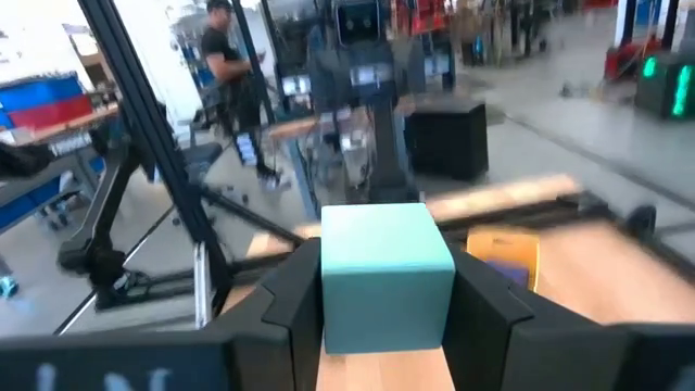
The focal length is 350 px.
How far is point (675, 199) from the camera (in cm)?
191.7
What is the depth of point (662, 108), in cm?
277.9
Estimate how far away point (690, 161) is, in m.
2.23
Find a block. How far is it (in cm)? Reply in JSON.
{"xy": [387, 260], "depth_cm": 8.2}
